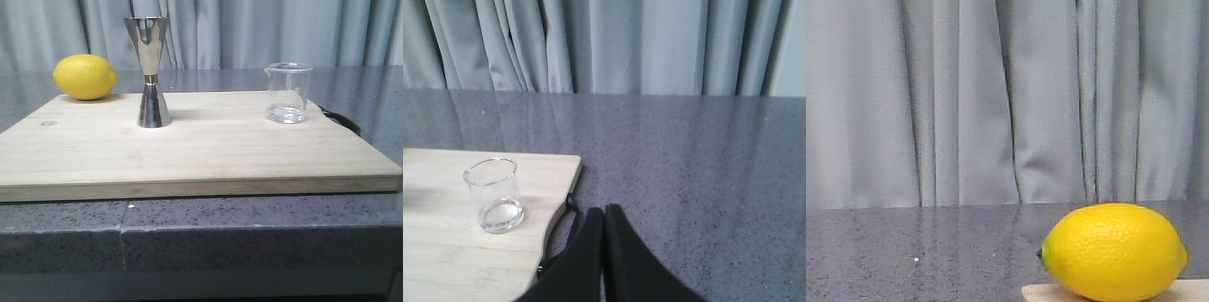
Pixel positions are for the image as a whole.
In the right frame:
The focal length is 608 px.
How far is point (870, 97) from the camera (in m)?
0.703
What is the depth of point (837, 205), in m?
0.739
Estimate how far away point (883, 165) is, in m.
0.727
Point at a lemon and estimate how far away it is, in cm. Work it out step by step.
Location: (1115, 251)
Opposite edges: (1066, 215), (1166, 290)
Apparent span = √((1166 − 1066)² + (290 − 215)²) = 125 px
True span ≈ 7.6 cm
Depth = focal length × true span / apparent span = 608 × 7.6 / 125 = 37.0 cm
